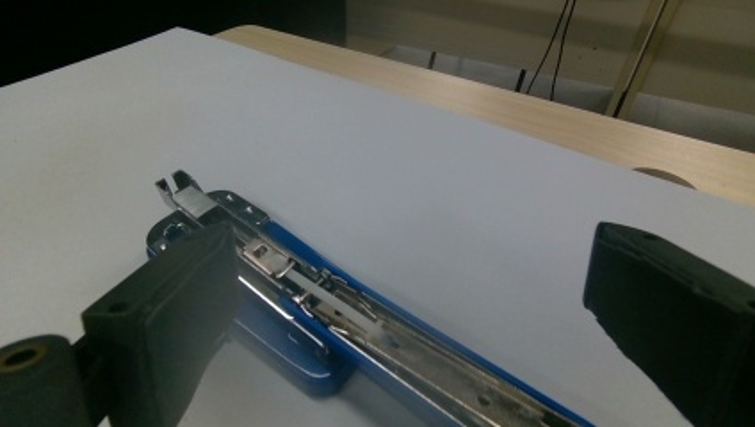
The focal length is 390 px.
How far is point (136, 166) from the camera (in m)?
0.27
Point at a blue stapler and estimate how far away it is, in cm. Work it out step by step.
Position in the image: (316, 322)
Endpoints: (315, 393), (379, 295)
Size in the image = √((379 - 315)² + (393 - 295)²) = 117 px
Physical size ≈ 4.6 cm
Distance = focal length × physical size / size in the image = 390 × 4.6 / 117 = 15.3 cm
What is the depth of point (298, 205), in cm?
23.6
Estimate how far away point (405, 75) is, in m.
0.41
